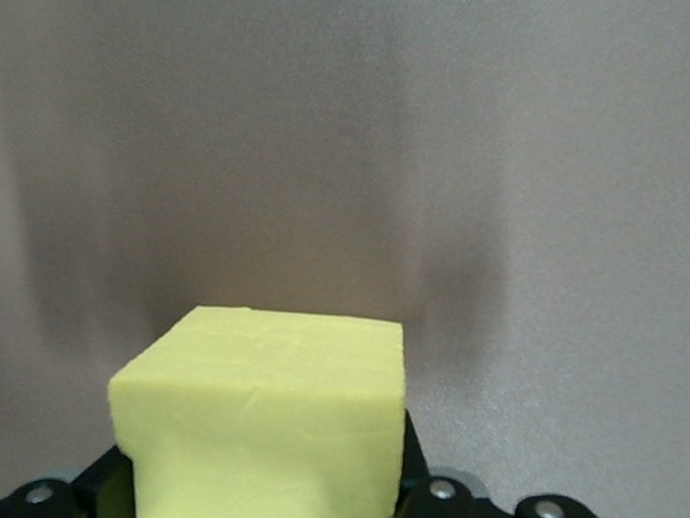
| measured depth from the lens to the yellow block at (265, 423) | 11.4 centimetres |
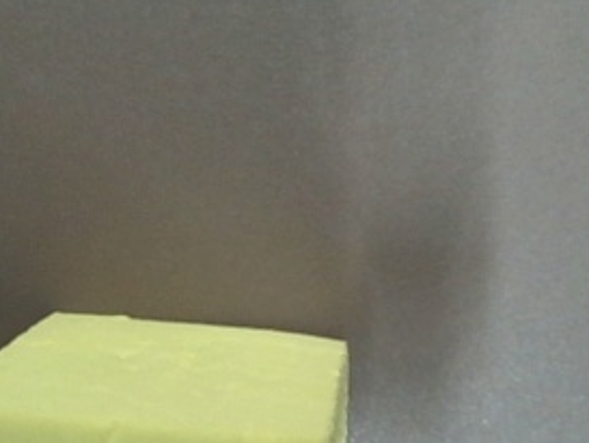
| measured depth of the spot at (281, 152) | 16.7 centimetres |
